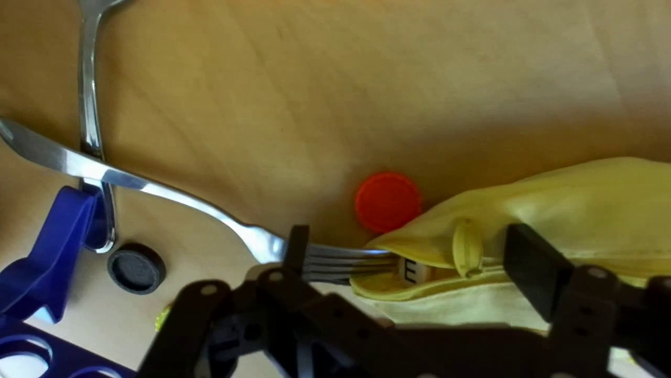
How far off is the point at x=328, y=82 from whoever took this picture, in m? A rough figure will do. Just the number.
0.17

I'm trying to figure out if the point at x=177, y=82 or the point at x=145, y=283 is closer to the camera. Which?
point at x=177, y=82

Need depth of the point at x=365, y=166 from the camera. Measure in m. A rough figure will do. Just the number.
0.18

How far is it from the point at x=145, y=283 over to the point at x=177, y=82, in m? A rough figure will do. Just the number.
0.12

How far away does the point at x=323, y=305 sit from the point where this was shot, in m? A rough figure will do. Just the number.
0.09

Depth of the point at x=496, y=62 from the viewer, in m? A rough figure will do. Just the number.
0.16

